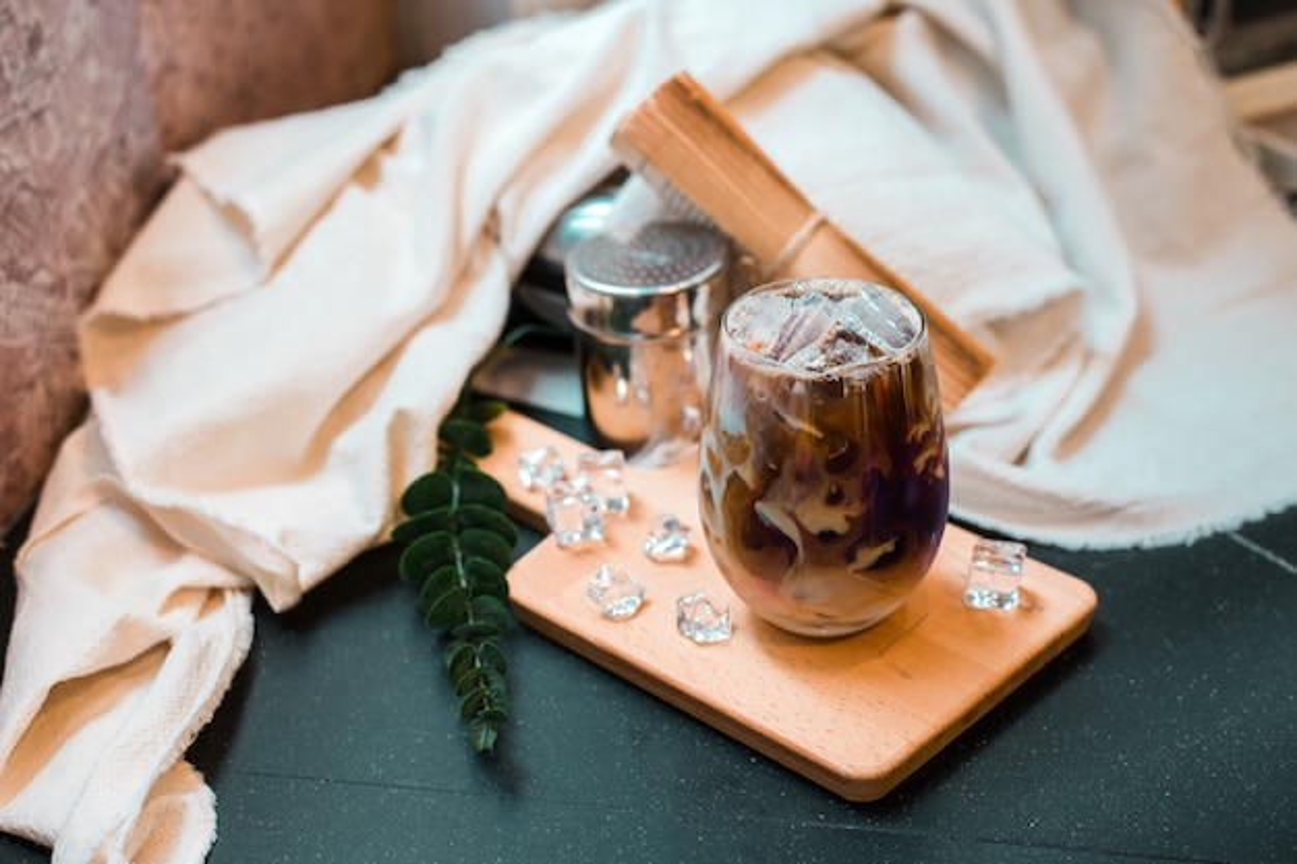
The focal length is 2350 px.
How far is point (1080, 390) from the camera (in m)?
0.990
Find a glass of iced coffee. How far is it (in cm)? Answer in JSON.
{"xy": [823, 452], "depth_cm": 80.7}
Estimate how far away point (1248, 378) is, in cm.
100.2
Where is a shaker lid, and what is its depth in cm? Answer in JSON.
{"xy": [647, 278], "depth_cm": 95.1}
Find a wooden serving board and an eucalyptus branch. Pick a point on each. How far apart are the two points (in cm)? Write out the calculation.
Wooden serving board: at (773, 668), depth: about 85.5 cm
Eucalyptus branch: at (467, 558), depth: about 91.5 cm
Gap in the image plane: about 12.2 cm
Depth gap = 91.5 - 85.5 = 6.0 cm
Straight-line distance = sqrt(gap in the image plane^2 + depth gap^2) = sqrt(12.2^2 + 6.0^2) = 13.6 cm
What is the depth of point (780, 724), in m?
0.831
